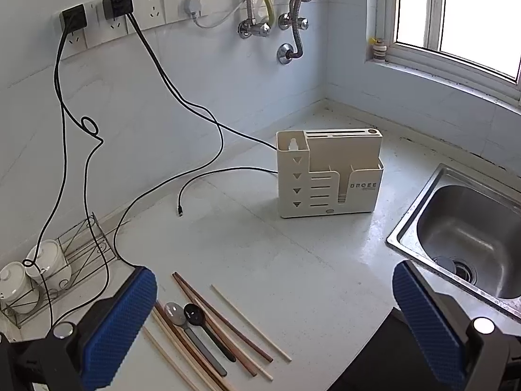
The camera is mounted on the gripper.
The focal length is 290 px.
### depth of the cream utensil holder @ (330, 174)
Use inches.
21.7

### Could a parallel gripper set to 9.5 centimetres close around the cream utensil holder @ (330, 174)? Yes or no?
No.

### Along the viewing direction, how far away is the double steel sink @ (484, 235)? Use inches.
26.7

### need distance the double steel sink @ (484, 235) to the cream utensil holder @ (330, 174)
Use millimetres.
541

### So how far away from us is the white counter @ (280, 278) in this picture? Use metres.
0.507

